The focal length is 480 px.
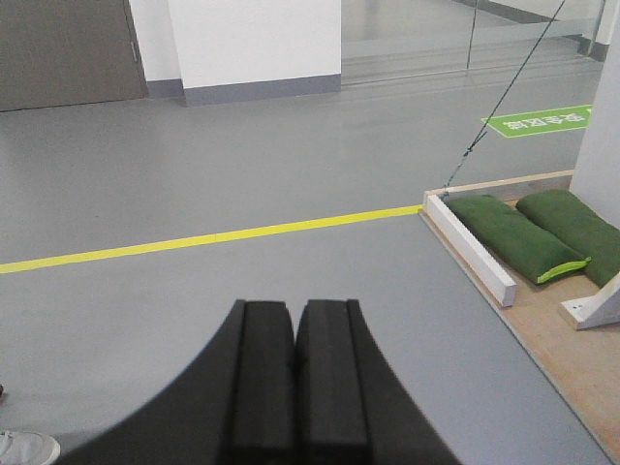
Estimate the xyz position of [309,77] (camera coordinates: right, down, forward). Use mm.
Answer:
(68, -821, 2901)

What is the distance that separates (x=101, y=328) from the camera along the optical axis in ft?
4.450

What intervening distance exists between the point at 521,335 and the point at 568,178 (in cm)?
80.4

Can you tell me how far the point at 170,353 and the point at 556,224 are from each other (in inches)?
48.74

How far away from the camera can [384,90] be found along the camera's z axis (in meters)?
2.939

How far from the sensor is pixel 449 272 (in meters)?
1.484

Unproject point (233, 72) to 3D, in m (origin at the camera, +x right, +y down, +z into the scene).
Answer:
(-0.378, -0.823, 2.812)

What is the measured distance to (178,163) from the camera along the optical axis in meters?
2.243

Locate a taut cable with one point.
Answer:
[506,93]

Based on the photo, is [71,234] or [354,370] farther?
[71,234]

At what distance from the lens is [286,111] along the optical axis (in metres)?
2.722

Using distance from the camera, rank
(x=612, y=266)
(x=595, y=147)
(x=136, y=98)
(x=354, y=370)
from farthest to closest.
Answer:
1. (x=136, y=98)
2. (x=595, y=147)
3. (x=612, y=266)
4. (x=354, y=370)

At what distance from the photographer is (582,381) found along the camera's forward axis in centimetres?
111.5

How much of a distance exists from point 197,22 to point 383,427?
2.839 m

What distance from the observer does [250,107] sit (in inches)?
110.69

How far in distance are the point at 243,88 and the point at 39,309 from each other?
1.822 meters

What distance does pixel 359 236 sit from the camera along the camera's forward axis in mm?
1670

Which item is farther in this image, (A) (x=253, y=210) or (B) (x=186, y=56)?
(B) (x=186, y=56)
